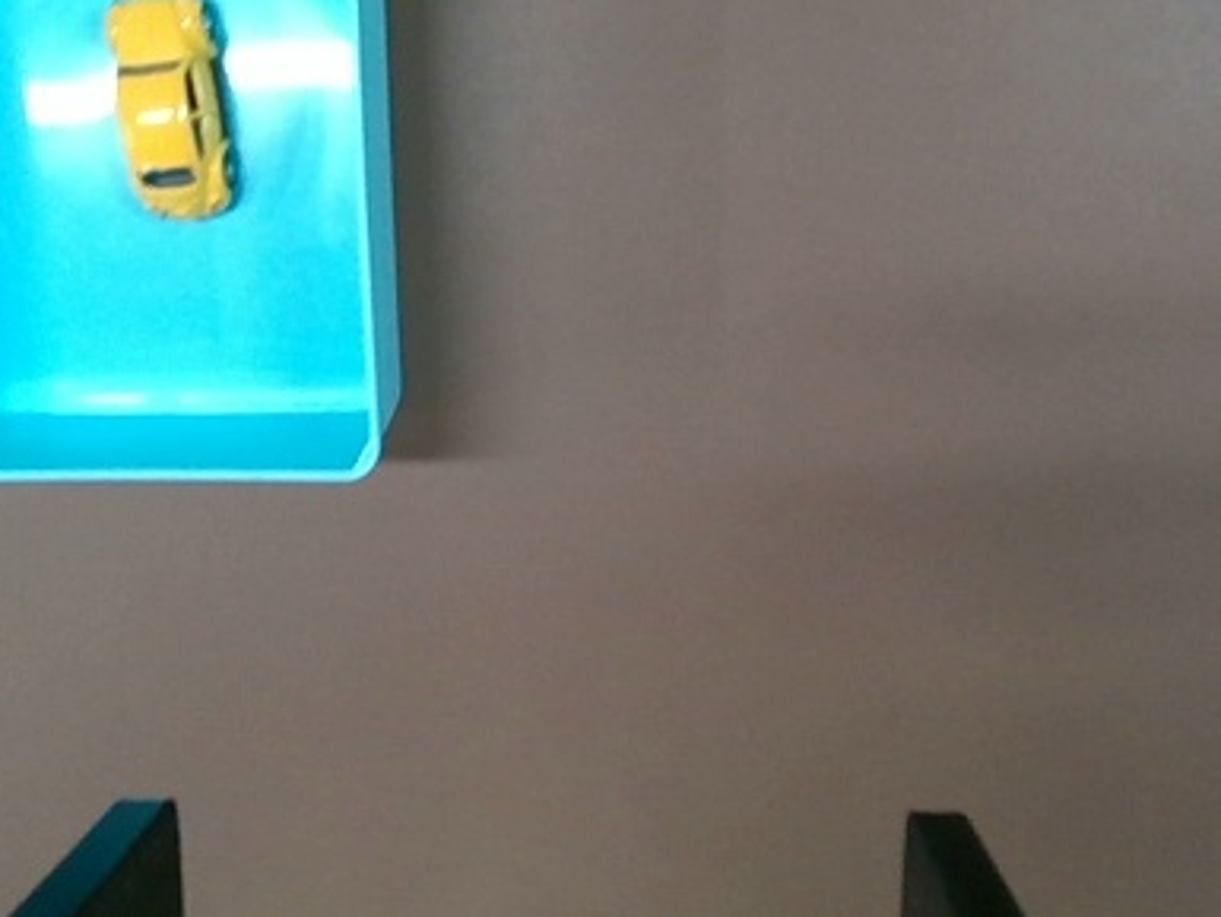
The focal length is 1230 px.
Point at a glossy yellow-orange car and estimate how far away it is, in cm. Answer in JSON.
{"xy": [172, 109], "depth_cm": 56.4}
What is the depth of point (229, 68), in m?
0.599
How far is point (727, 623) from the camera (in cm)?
64.5
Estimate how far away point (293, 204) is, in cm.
61.2
